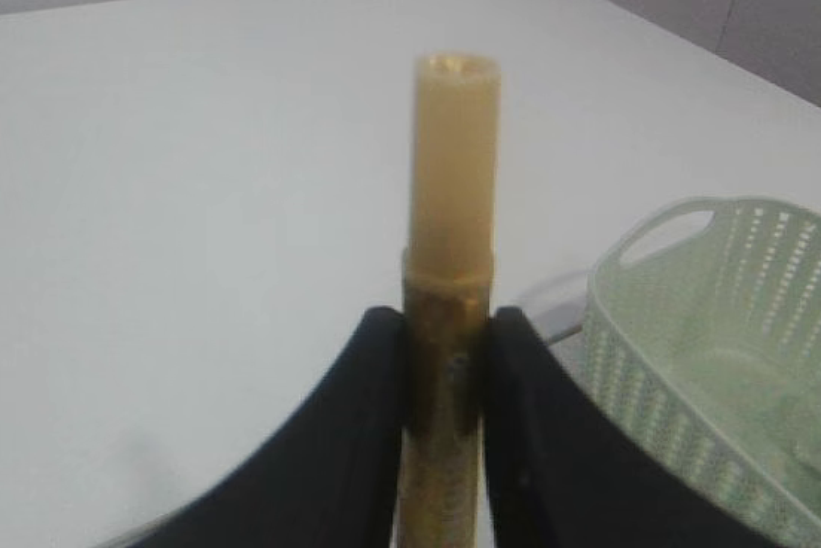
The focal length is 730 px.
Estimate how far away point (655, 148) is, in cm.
59.2
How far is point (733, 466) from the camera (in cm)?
25.3
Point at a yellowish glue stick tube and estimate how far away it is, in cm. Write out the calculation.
Location: (451, 250)
Opposite edges: (403, 299), (490, 302)
Apparent size = sqrt((490 - 403)^2 + (302 - 299)^2) = 87 px
True size: about 1.3 cm
Distance = focal length * true size / apparent size = 730 * 1.3 / 87 = 10.9 cm
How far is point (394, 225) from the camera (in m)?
0.48
